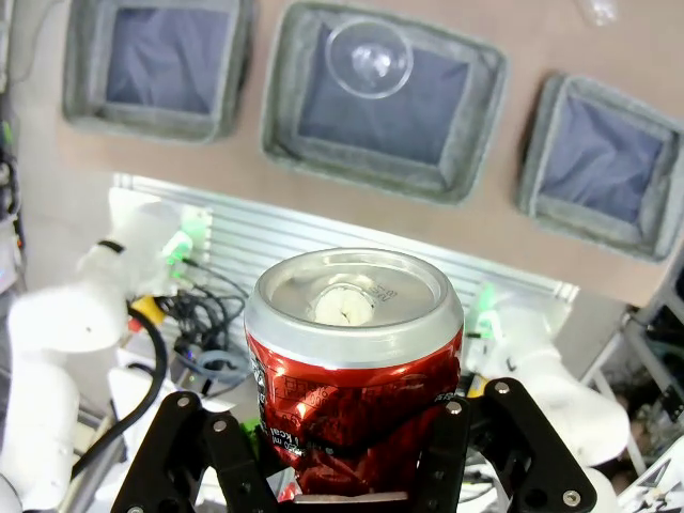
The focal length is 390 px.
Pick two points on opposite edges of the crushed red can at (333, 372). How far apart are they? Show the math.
True span ≈ 6.1 cm
Edge pixels: (254, 372), (459, 372)
Apparent span = 459 − 254 = 205 px
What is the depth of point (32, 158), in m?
1.529
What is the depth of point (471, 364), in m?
0.840
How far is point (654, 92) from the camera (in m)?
0.434
